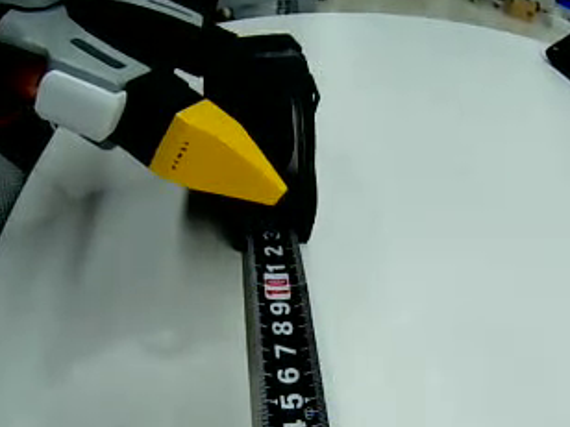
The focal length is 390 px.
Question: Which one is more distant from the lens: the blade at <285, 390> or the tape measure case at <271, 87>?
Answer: I think the tape measure case.

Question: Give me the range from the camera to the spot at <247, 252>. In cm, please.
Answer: It's 17.9cm away.

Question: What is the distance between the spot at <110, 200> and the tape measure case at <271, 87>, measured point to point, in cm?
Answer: I get 12.9cm.

